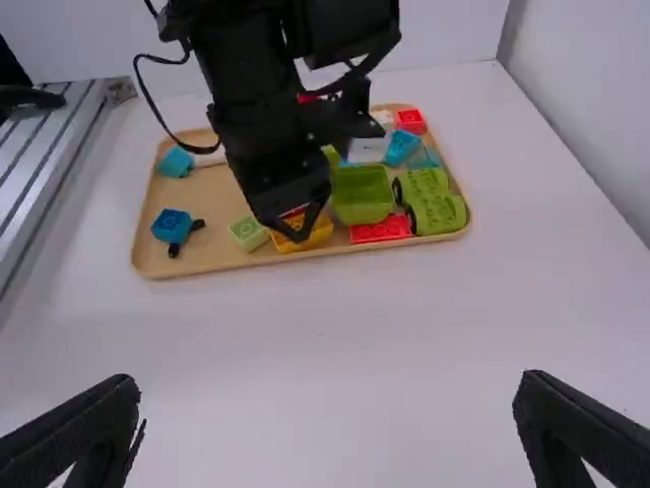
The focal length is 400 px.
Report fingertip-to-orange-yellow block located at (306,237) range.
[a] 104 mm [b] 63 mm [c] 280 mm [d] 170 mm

[c] 280 mm

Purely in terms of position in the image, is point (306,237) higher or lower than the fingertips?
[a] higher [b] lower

[a] higher

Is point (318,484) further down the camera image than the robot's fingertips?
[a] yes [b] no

[a] yes

